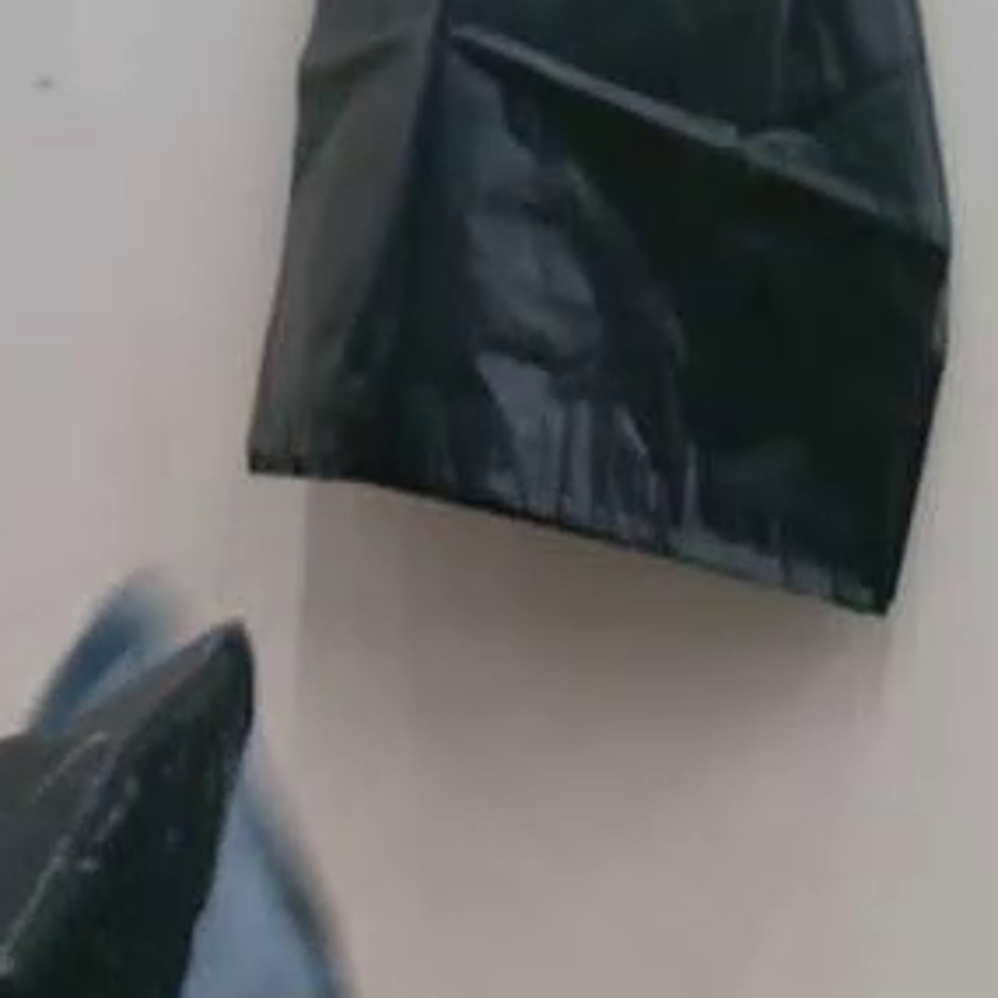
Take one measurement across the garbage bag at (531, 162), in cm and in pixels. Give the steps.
Actual span ≈ 24.7 cm
Opposite edges: (297, 129), (946, 221)
Span in pixels = √((946 - 297)² + (221 - 129)²) = 655 px
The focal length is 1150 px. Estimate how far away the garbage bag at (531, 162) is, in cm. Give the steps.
Depth = focal length × actual span / span in pixels = 1150 × 24.7 / 655 = 43.4 cm
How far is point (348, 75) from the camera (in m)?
0.42
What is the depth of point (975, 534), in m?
0.45
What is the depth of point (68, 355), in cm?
53.6
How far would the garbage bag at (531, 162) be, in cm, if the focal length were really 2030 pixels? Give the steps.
Depth = focal length × actual span / span in pixels = 2030 × 24.7 / 655 = 76.6 cm
